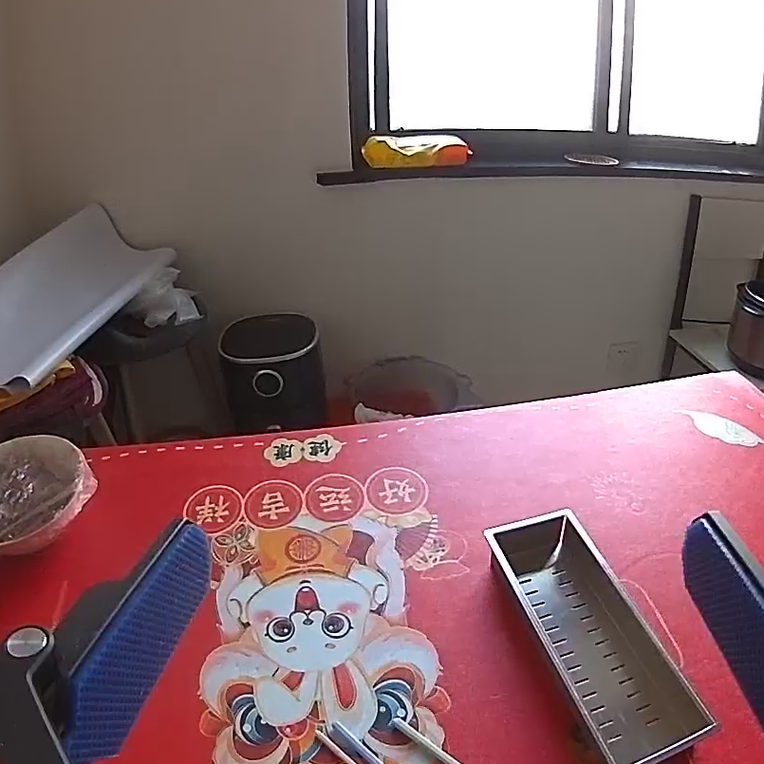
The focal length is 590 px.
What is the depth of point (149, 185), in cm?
122.0
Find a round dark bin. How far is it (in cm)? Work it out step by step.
Pixel: (269, 356)
Edges: (224, 379), (322, 366)
Size in the image = sqrt((322 - 224)^2 + (379 - 366)^2) = 99 px
Real size ≈ 22.5 cm
Distance from the camera = focal length * real size / size in the image = 590 * 22.5 / 99 = 134.1 cm
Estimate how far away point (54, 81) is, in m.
1.044
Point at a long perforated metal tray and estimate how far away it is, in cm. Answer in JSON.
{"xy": [623, 681], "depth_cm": 44.2}
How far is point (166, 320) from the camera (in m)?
1.115
